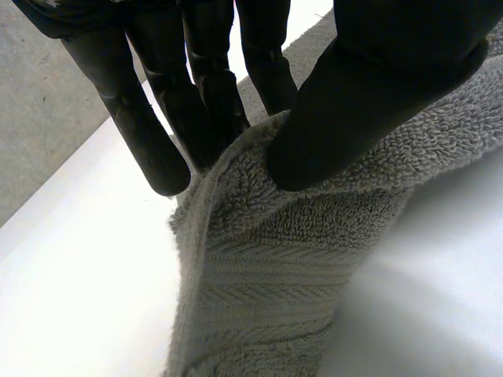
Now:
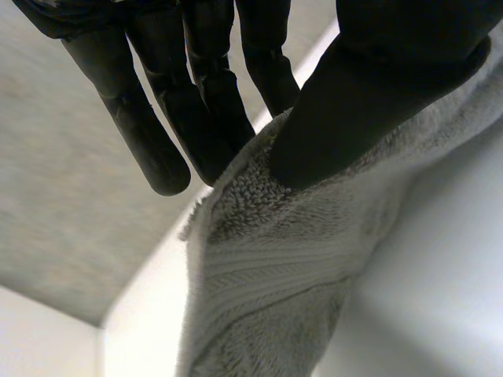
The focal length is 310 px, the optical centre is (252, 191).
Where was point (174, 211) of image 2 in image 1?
[60, 149]
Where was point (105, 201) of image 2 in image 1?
out of view
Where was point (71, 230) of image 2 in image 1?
out of view
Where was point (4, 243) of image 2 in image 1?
out of view
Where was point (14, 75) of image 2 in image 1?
out of view
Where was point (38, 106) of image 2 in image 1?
out of view
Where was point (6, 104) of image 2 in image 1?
out of view
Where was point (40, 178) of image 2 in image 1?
out of view
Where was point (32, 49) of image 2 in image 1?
out of view
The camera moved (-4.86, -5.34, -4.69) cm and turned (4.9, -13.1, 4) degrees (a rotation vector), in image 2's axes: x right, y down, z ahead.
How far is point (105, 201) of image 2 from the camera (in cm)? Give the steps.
In image 1: out of view, so can't triangulate
Depth by eye ≈ 64.7 cm
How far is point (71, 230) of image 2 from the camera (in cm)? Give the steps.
In image 1: out of view, so can't triangulate
Depth by eye ≈ 62.7 cm
